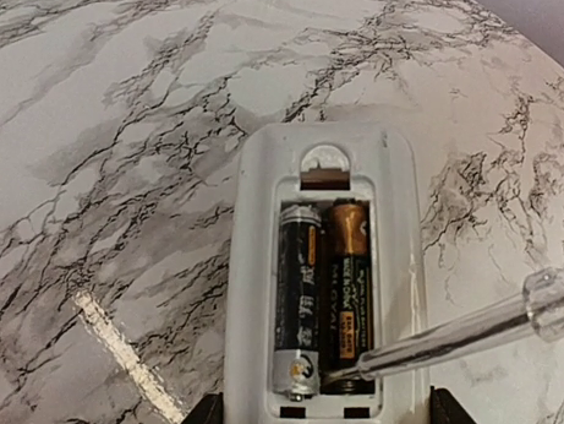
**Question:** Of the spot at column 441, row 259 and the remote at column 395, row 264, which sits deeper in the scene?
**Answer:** the spot at column 441, row 259

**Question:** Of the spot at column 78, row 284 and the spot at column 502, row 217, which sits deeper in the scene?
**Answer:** the spot at column 502, row 217

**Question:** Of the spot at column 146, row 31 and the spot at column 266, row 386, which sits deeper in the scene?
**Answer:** the spot at column 146, row 31

